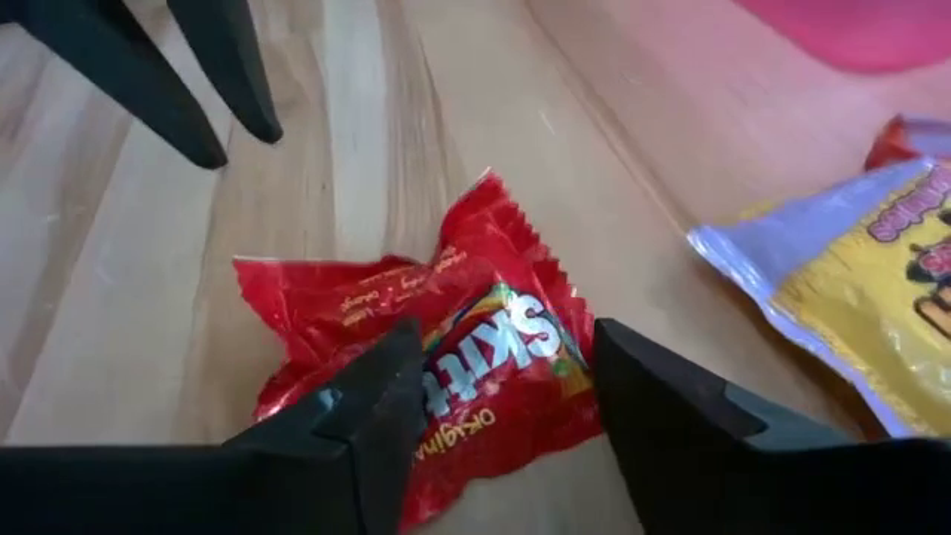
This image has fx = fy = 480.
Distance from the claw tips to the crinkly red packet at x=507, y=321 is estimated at 0.3 inches.
